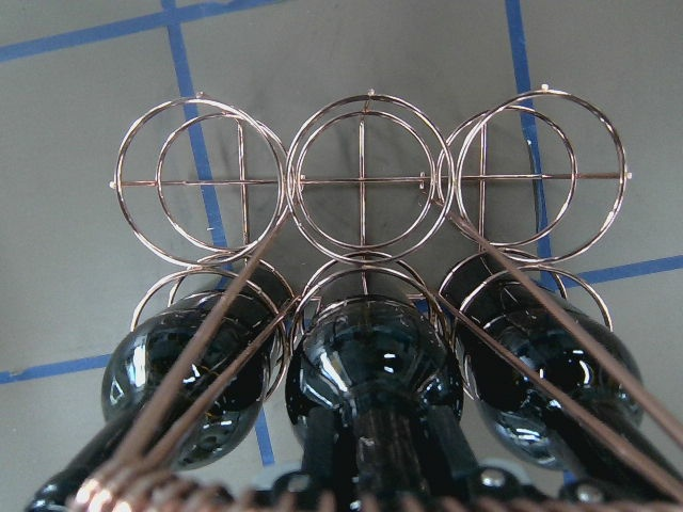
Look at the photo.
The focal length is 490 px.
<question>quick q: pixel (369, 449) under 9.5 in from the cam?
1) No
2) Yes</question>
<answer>2)</answer>
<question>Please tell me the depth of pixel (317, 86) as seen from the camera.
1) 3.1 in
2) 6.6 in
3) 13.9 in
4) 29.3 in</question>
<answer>3)</answer>
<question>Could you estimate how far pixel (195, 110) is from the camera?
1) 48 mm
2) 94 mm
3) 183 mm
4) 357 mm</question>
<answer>4)</answer>
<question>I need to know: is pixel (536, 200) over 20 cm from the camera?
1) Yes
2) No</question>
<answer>1)</answer>
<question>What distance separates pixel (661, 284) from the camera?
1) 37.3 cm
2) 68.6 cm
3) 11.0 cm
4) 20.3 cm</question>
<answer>1)</answer>
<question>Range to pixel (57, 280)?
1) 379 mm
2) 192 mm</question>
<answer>1)</answer>
